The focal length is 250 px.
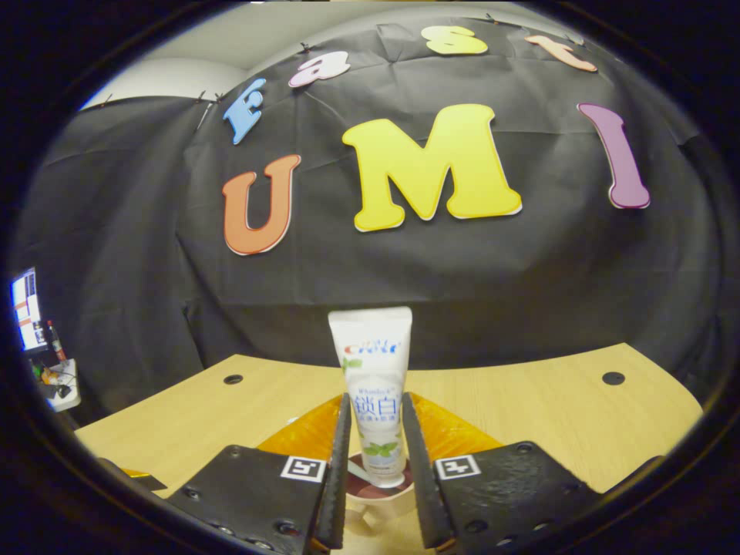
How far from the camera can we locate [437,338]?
1.640 ft

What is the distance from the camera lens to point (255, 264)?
2.139ft

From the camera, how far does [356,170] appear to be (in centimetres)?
54.2

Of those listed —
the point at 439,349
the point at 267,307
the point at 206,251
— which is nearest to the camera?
the point at 439,349

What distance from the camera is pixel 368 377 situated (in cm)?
11.8

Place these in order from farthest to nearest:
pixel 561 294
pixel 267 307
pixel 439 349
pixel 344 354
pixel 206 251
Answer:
pixel 206 251 > pixel 267 307 > pixel 439 349 > pixel 561 294 > pixel 344 354

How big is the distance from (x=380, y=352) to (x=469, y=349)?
0.441 metres

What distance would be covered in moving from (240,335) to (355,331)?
723 mm

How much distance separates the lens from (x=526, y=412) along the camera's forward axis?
0.909 feet

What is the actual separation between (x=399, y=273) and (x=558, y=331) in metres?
0.386

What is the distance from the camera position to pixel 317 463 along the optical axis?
0.063 m

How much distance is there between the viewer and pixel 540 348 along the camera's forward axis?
42.7 cm

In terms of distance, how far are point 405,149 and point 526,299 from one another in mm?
453

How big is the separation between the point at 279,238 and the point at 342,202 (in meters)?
0.205

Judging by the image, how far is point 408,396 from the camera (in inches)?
5.14

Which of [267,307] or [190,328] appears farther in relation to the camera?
[190,328]

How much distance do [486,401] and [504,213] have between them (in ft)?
1.317

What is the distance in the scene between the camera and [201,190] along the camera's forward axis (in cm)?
74.5

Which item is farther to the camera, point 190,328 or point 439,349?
point 190,328

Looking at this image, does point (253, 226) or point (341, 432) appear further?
point (253, 226)

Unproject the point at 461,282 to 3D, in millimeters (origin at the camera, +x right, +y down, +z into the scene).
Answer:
(181, 11, 465)

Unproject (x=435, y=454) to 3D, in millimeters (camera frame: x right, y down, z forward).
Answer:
(26, 81, 73)

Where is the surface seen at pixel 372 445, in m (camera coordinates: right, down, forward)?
(0.001, 0.124, 0.125)
